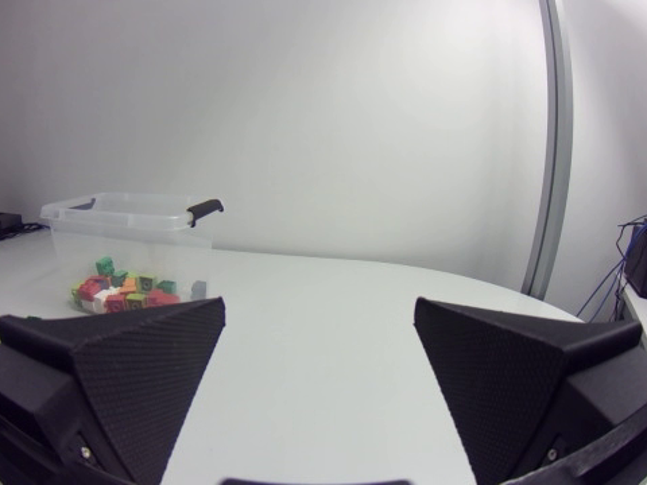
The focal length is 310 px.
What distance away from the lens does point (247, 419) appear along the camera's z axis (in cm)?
27.0

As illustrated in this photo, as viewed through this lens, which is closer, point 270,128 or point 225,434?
point 225,434

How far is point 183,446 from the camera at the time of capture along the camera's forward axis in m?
0.218

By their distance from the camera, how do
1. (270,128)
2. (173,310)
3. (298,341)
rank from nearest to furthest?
(173,310) < (298,341) < (270,128)

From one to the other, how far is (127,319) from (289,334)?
15.82 inches

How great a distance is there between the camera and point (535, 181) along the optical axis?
77.4 cm

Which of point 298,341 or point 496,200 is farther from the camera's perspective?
point 496,200

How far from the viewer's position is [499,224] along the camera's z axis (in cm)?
80.9

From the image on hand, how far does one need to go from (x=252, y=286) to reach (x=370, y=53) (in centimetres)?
63.8

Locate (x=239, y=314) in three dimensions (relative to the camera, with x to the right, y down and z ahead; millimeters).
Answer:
(-138, 119, 482)

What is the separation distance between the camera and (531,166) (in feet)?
2.498

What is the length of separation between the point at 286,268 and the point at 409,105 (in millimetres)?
517

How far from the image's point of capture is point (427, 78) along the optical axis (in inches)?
27.46

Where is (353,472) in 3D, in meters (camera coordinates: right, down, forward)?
(0.027, 0.205, 0.216)

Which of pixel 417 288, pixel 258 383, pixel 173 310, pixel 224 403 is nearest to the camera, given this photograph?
pixel 173 310

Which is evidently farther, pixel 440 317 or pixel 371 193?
pixel 371 193

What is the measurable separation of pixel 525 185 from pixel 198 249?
2.918ft

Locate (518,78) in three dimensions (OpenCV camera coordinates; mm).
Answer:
(589, -484, 688)

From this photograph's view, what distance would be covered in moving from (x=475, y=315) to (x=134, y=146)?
0.928 meters

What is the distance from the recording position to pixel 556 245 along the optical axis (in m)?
0.561

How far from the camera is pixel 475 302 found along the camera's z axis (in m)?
0.578

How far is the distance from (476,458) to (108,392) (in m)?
0.086

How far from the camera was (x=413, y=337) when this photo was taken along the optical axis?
450 mm
